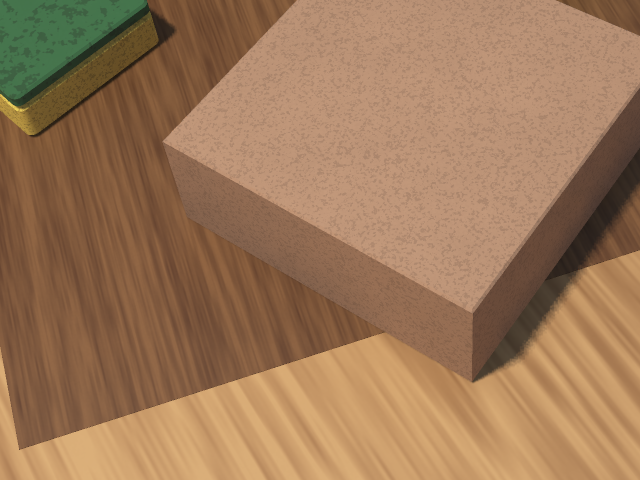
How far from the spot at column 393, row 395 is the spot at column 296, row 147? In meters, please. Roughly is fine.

0.09

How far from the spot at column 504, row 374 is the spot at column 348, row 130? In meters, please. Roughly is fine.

0.09

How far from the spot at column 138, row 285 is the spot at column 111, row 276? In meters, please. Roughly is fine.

0.01

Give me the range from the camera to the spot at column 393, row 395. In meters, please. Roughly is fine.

0.40

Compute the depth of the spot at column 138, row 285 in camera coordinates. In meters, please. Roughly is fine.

0.43

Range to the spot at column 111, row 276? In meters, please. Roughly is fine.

0.43

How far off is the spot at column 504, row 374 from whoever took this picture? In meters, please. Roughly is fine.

0.40

